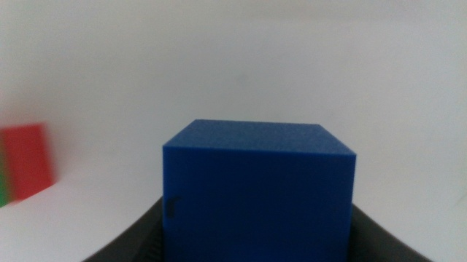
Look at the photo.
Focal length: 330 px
Along the approach vector, what's the offset from the TCP to the red cube at (27,160), in cm? A rough figure will do. -> About 11cm.
How much do the fingers need to go left or right to get in line with the red cube at (27,160), in cm? A rough figure will do. -> It comes to 15cm to the left.
The blue cube at (255,196): lateral and vertical shift needed to align the TCP, in cm? A rough figure will do. -> 0cm to the right and 2cm up in the gripper frame.
